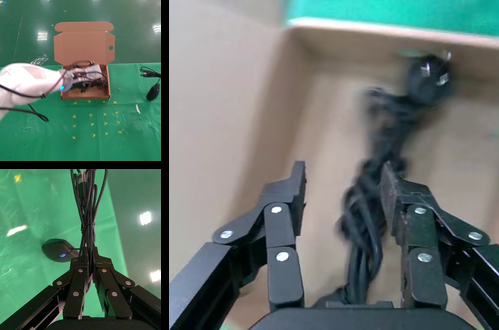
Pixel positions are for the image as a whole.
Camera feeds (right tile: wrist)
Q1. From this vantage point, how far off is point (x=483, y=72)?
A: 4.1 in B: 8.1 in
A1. B: 8.1 in

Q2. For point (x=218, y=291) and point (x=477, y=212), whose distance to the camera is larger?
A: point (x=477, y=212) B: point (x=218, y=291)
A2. A: point (x=477, y=212)

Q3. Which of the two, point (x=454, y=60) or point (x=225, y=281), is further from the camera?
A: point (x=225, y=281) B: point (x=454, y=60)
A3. B: point (x=454, y=60)

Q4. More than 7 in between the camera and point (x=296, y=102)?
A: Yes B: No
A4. A: Yes

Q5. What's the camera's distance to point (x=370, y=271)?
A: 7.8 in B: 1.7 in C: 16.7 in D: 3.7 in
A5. A: 7.8 in

